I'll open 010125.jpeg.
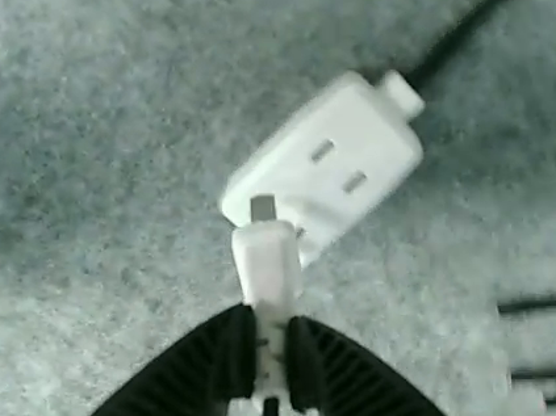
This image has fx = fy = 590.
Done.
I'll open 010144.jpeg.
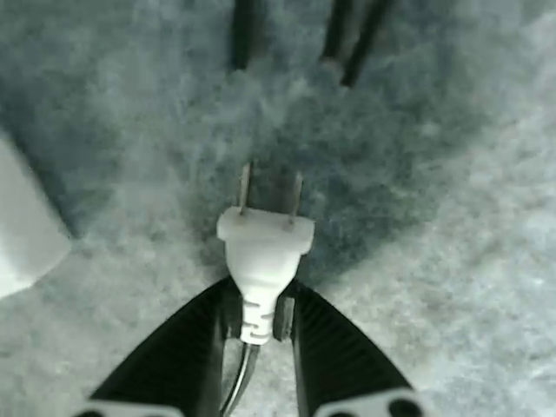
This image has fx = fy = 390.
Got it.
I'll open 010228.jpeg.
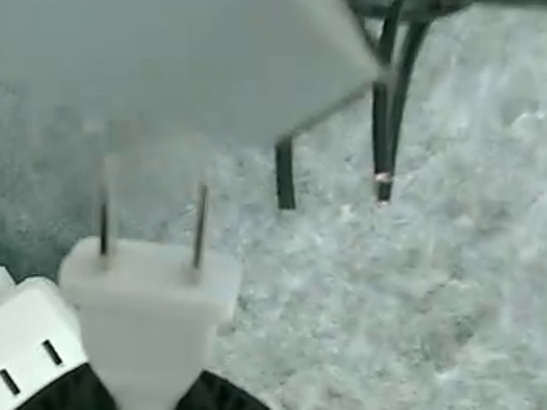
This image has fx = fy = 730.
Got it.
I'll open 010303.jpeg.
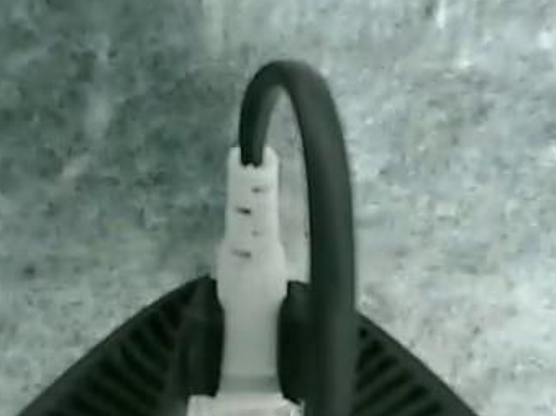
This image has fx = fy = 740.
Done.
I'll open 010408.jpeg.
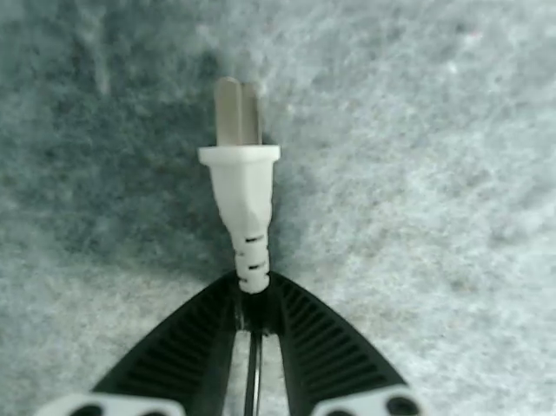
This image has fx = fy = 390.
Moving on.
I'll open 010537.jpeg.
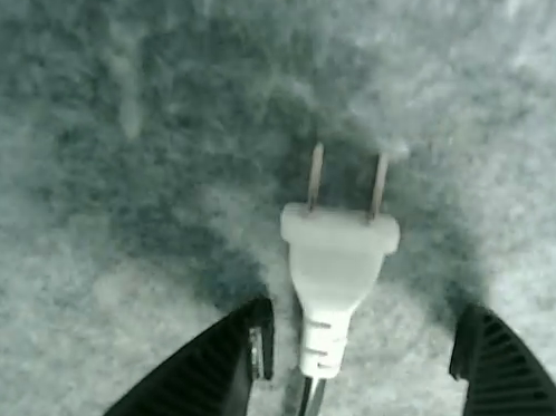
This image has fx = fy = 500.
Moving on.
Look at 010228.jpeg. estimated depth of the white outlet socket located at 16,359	17 centimetres
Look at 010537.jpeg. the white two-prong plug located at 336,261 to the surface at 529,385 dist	4 centimetres
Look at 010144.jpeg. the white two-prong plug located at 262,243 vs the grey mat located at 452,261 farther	the grey mat
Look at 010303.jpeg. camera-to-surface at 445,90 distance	15 centimetres
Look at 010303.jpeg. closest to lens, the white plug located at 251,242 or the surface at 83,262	the white plug located at 251,242
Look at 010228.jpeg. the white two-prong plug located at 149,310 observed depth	9 centimetres
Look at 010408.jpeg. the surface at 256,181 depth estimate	9 centimetres
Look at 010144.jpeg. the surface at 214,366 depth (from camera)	9 centimetres
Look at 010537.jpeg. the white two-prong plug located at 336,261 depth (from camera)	10 centimetres
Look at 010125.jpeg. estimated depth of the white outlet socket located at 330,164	15 centimetres
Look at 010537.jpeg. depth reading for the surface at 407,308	11 centimetres
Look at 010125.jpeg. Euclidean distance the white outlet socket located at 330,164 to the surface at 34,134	8 centimetres
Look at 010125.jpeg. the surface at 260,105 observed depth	17 centimetres
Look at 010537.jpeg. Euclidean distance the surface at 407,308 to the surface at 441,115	4 centimetres
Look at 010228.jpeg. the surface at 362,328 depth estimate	20 centimetres
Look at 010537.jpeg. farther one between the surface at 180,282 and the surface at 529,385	the surface at 180,282
